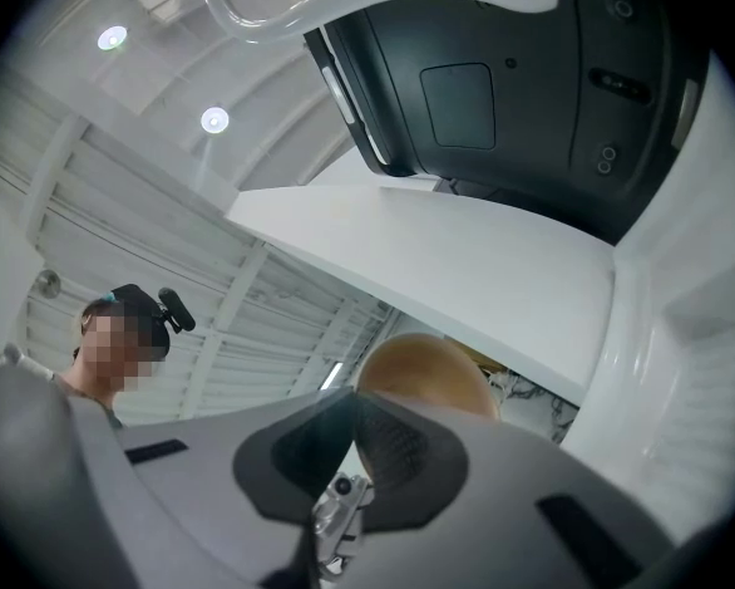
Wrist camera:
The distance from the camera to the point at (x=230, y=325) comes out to 1.8 metres.
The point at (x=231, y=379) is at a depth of 2.1 metres.
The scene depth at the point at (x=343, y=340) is 3.6 metres.
